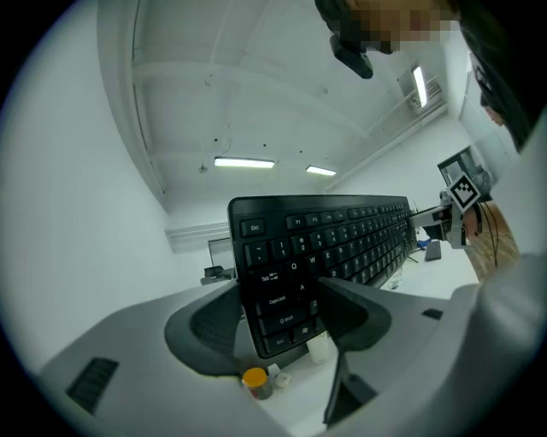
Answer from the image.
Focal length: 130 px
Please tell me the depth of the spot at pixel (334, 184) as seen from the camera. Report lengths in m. About 4.549 m
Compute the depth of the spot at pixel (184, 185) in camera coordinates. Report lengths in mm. About 2876 mm
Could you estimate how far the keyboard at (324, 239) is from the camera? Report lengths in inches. About 4.2 in
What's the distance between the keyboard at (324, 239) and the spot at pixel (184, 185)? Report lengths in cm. About 376.0 cm
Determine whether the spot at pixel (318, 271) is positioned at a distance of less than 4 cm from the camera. No
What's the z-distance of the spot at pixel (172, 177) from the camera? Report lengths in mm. About 2513 mm
